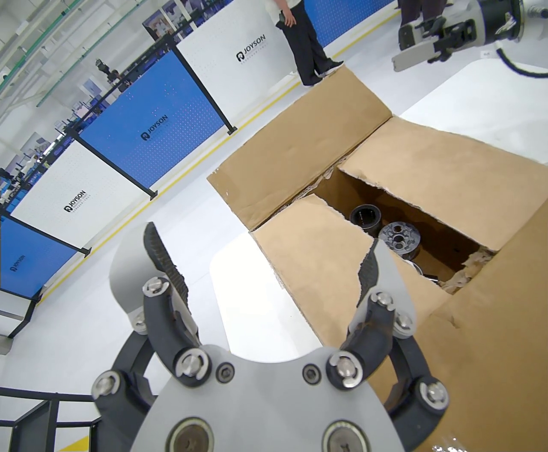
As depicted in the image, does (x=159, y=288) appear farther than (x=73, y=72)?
No

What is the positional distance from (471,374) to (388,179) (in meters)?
0.22

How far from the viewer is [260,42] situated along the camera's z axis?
233.0cm

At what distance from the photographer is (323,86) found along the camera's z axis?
0.33 metres

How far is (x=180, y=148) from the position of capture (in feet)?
9.09

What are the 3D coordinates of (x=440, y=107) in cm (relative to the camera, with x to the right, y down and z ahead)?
(43.9, -30.5, 48.0)

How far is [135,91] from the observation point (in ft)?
7.26

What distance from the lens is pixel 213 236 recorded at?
177.7cm

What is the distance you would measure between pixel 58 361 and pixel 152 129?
278.8 cm

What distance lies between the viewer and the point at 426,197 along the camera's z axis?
0.23 meters

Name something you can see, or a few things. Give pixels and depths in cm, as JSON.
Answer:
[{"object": "black cylinder", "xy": [364, 216], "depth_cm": 35.2}]

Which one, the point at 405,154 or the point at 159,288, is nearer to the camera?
the point at 159,288

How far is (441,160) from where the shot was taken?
0.806ft

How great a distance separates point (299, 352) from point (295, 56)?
2765 mm

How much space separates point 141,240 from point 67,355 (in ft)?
9.70

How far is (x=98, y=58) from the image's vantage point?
278.4 centimetres

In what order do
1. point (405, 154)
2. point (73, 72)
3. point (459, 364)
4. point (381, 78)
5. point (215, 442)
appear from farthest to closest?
point (73, 72), point (381, 78), point (405, 154), point (459, 364), point (215, 442)

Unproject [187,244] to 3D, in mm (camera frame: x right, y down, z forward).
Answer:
(-725, 140, 1900)
